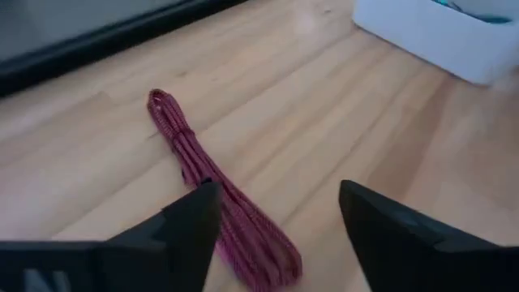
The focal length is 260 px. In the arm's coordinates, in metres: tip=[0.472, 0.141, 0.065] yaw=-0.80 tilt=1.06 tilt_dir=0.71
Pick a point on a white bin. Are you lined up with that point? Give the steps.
White bin: pixel (471, 45)
Going straight down, the gripper lands at: (269, 242)
Gap right in the picture: about 0.200 m
Gap up in the picture: about 0.187 m
Picture right, in the arm's axes = (cos(yaw), sin(yaw)) = (cos(-0.80), sin(-0.80)) = (0.697, -0.717)
Picture up, in the arm's axes = (-sin(yaw), cos(yaw)) = (0.717, 0.697)
Move = gap right * picture right + gap up * picture up = 0.200 * (0.697, -0.717) + 0.187 * (0.717, 0.697) = (0.273, -0.013) m
New position = tip + move = (0.472, 0.141) + (0.273, -0.013) = (0.745, 0.128) m
Distance to move = sqrt(0.273^2 + (-0.013)^2) = 0.273 m
Lined up (within 0.02 m)? 0.273 >= 0.02, so no
